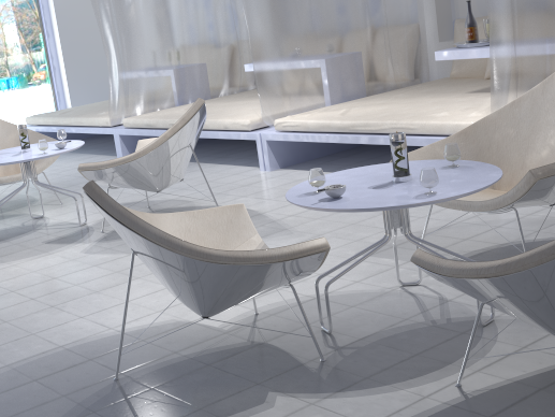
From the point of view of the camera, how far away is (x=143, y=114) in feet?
29.5

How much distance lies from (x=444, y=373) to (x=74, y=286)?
2.28 m

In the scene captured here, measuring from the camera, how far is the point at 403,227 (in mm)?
3762

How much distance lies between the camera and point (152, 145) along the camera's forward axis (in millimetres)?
5735

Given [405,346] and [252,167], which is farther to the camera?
[252,167]

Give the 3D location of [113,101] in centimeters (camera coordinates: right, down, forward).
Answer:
(-158, -103, 903)

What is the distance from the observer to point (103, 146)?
1020 cm

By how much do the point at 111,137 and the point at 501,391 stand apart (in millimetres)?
8437

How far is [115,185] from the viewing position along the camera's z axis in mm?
5984

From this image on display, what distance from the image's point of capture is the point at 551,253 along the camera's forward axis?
259cm

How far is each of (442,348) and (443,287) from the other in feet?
2.27

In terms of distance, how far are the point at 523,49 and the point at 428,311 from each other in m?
2.45

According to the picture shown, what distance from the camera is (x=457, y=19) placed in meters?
8.20

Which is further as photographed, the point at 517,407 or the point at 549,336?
the point at 549,336

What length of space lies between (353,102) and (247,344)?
4.11 meters

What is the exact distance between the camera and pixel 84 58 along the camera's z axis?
38.8 feet

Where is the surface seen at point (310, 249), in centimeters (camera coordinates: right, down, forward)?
(11, 14, 328)

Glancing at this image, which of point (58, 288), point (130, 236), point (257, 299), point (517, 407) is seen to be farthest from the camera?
point (58, 288)

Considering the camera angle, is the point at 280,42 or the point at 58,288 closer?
the point at 58,288

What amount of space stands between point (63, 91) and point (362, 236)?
24.9 feet

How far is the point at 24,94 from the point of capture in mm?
13221

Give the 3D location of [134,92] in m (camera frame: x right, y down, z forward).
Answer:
(-1.38, -1.12, 9.14)

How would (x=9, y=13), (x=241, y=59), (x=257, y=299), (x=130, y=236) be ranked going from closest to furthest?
(x=130, y=236) < (x=257, y=299) < (x=241, y=59) < (x=9, y=13)
